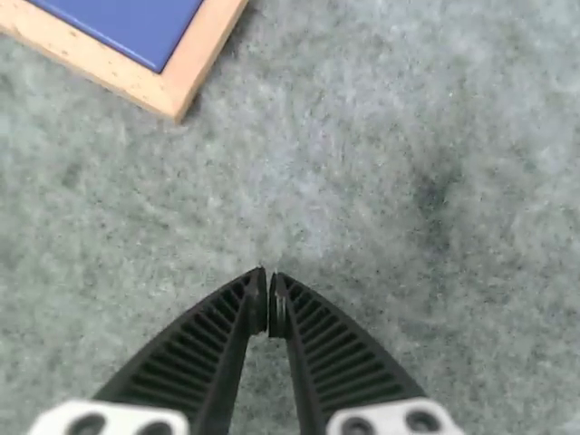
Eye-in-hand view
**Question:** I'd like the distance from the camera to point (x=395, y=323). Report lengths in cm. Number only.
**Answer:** 14.4

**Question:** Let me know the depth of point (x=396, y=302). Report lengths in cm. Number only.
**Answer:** 14.4

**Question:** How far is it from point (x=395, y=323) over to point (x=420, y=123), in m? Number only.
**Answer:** 0.072

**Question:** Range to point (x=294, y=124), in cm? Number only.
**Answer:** 14.0

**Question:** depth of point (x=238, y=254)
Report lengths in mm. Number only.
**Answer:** 134

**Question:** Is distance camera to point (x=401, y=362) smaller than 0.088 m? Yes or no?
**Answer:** No.

